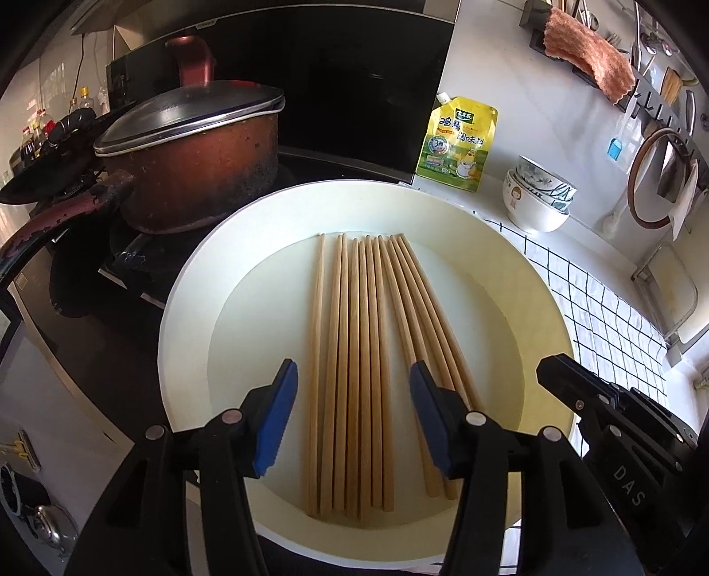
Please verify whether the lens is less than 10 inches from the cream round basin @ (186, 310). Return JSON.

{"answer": true}

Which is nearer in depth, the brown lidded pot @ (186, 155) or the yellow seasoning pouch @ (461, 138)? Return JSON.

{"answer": "brown lidded pot"}

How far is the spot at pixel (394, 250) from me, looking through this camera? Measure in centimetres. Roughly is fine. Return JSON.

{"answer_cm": 27}

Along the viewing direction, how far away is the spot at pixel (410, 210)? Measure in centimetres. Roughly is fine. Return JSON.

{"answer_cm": 26}

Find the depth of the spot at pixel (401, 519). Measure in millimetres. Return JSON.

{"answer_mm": 124}

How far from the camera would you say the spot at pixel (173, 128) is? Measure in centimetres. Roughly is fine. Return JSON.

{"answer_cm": 13}

